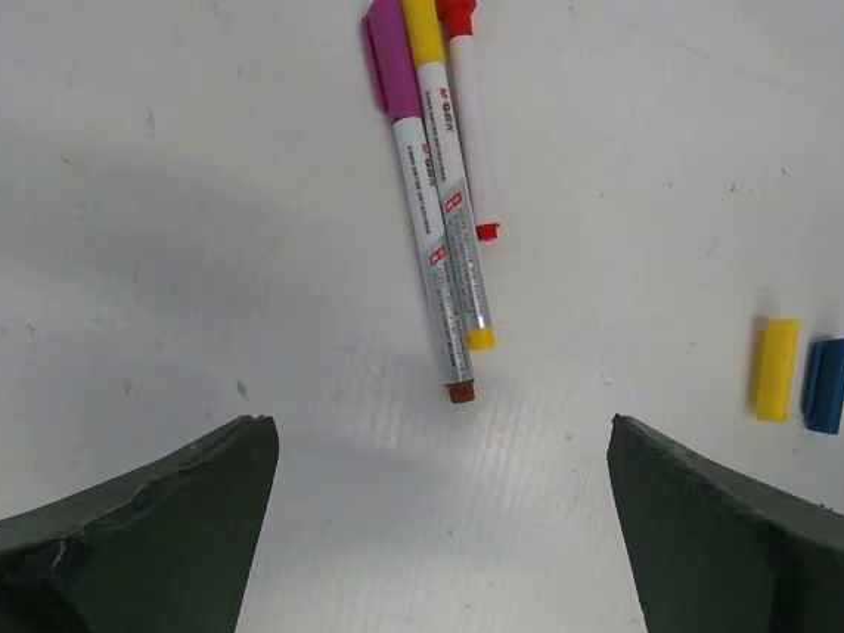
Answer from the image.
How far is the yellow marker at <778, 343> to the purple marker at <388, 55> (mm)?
184 millimetres
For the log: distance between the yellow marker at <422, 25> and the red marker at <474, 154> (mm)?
46 millimetres
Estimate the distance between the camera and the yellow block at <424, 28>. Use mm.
195 millimetres
